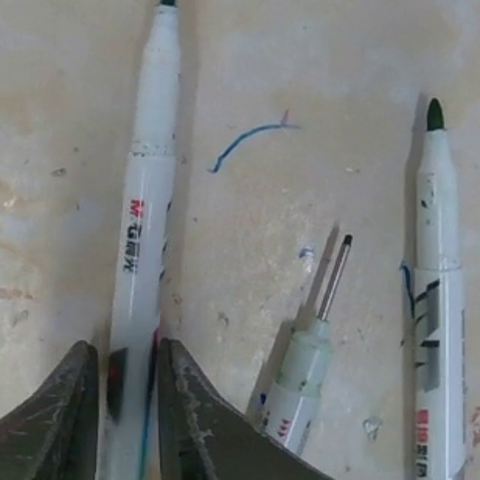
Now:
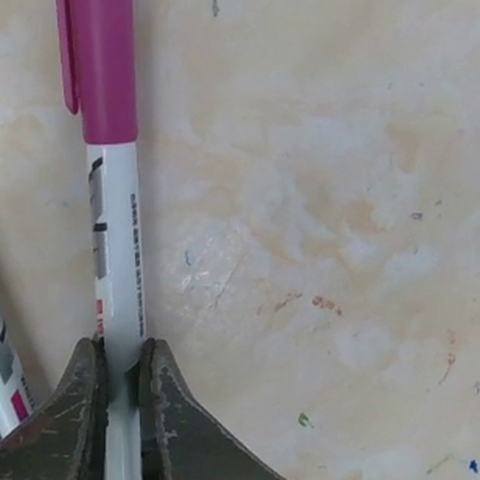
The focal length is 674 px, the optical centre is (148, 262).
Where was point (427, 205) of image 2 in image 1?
[65, 157]
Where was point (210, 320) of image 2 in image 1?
out of view
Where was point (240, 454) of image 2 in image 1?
on the gripper
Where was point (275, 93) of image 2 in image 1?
out of view
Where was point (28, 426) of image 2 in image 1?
on the gripper
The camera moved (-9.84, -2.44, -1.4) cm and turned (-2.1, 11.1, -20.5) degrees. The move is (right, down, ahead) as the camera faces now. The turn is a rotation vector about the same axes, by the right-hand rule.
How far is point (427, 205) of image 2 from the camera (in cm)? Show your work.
Same point in image 1: (65, 157)
Lens distortion: small
Without the rotation = (65, 157) rotated by (2.1, -11.1, 20.5) degrees = (-21, 80)
Disparity in x = -21 − 427 = -448 px
Pixels from centre = -21 − 148 = -169 px
Depth = (focal length × move right − pixels from centre × move ahead) / disparity = (674 × (-9.84) − (-169) × (-1.4)) / (-448) = (-6632.16 − 236.6) / (-448) = -6868.76 / (-448) = 15.3 cm
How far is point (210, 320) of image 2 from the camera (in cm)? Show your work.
Same point in image 1: out of view, so can't triangulate
Depth by eye ≈ 15.3 cm
